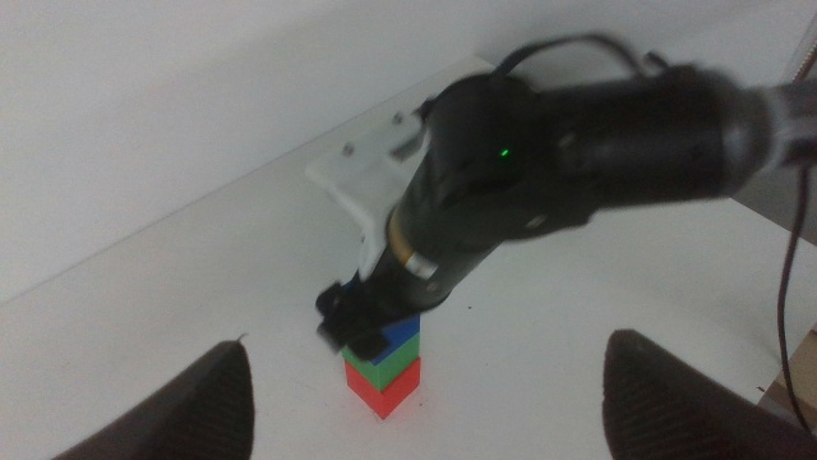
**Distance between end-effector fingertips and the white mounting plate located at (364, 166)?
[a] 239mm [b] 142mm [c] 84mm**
[a] 239mm

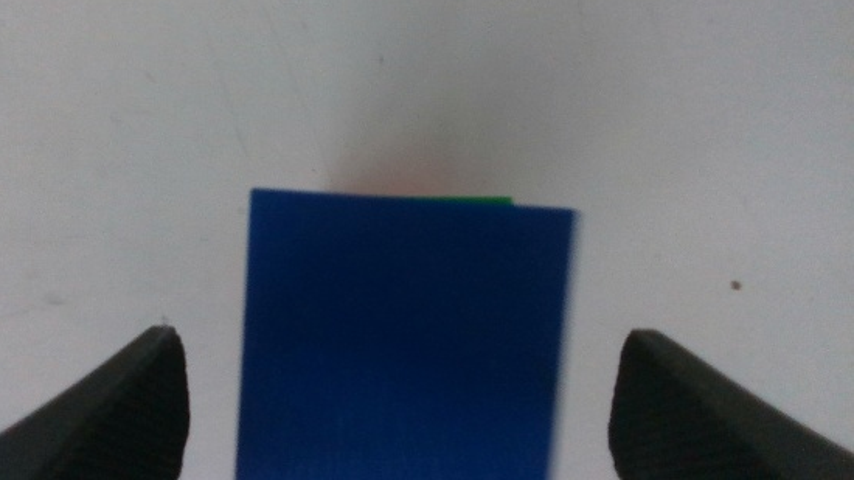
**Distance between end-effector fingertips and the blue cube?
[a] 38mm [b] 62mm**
[a] 38mm

